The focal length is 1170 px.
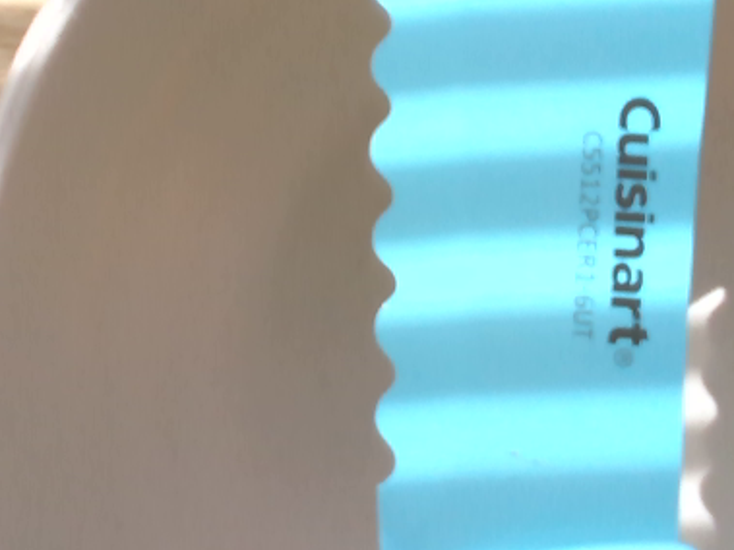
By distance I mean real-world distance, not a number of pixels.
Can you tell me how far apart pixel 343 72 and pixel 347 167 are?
0.070ft

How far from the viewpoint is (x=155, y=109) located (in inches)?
7.01

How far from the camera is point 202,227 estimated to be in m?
0.201

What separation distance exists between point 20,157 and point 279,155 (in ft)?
0.235

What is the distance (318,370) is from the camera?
225mm

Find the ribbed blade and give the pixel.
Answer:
[537, 219]

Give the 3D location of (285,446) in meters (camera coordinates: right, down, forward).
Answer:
(-0.015, 0.032, 0.220)

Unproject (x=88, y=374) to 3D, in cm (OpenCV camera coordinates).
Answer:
(-4.2, 1.5, 17.6)

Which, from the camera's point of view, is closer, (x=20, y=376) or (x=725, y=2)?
(x=20, y=376)

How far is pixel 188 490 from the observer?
0.201 meters

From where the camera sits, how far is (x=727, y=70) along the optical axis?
0.229 meters

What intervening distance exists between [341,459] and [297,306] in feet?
0.101

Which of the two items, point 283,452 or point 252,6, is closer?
point 252,6

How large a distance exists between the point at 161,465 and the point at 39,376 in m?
0.040

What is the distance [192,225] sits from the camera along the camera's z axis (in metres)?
0.199

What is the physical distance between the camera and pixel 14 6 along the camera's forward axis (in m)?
0.238

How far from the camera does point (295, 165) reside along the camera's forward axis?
0.215 meters

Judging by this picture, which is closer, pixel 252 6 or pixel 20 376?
pixel 20 376

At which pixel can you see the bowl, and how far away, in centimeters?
(204, 357), 20.7 centimeters
